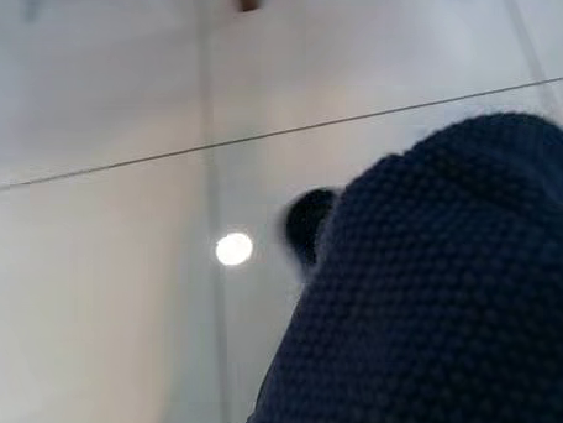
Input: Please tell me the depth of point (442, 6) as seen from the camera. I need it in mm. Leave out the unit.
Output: 893
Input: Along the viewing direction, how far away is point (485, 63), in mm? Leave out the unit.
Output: 843
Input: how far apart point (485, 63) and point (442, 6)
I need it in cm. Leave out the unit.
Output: 13.9
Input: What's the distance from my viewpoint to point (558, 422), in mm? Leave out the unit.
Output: 60
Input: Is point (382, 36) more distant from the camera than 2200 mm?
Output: Nope
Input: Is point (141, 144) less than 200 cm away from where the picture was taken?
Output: Yep
